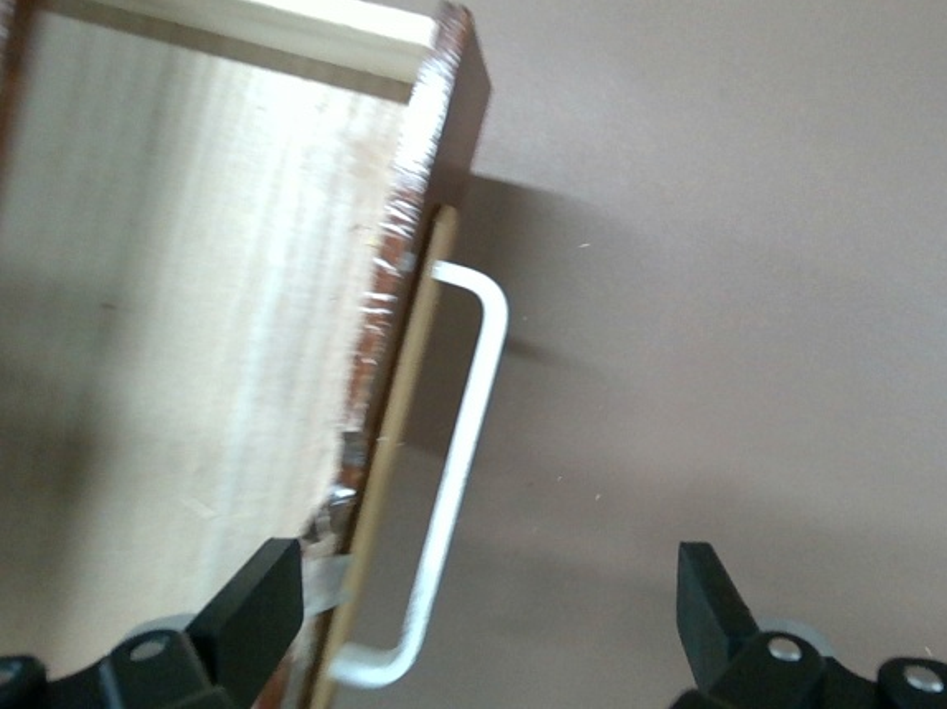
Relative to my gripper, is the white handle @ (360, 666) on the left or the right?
left
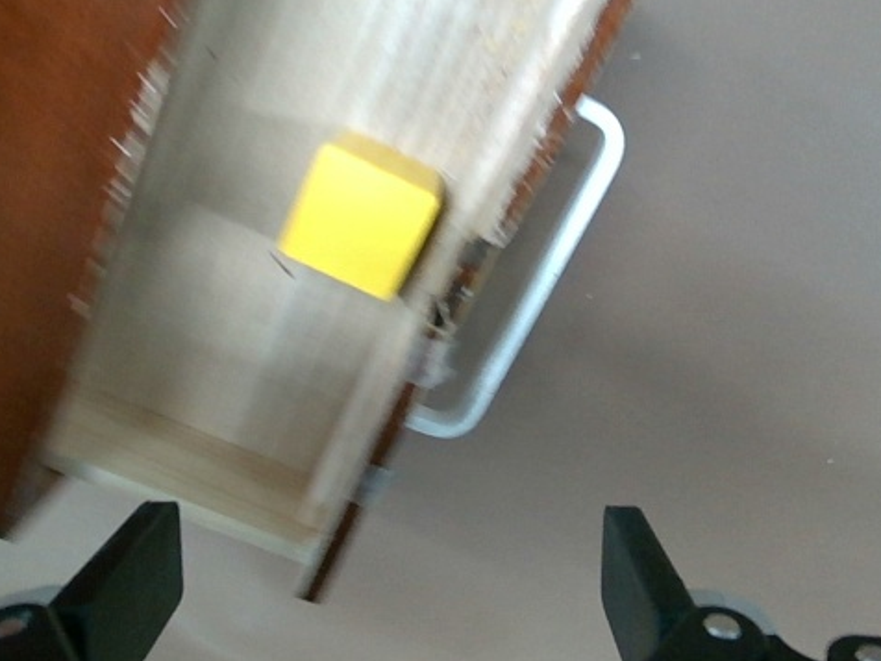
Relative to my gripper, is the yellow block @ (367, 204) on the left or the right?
left
